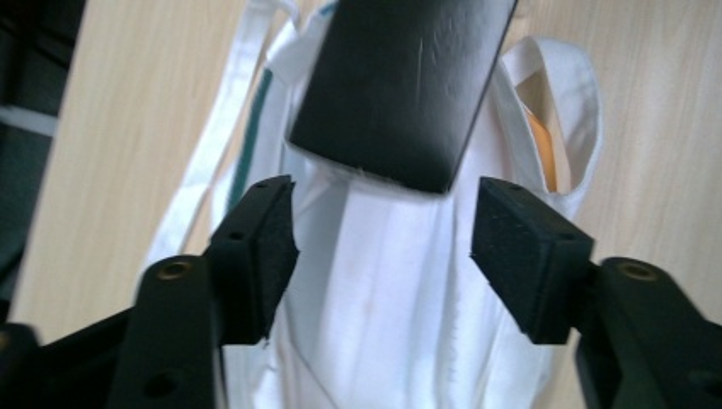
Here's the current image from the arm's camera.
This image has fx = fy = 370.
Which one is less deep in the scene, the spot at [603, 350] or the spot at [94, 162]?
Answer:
The spot at [603, 350].
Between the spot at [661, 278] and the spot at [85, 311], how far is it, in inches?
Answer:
17.8 inches.
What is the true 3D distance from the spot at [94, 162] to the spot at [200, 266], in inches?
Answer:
15.4 inches.
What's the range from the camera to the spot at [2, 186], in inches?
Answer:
54.8 inches.
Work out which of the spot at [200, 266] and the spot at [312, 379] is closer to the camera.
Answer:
The spot at [200, 266].
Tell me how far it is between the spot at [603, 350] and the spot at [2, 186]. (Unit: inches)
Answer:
76.1 inches.
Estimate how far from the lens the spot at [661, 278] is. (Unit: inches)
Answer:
2.7 inches.
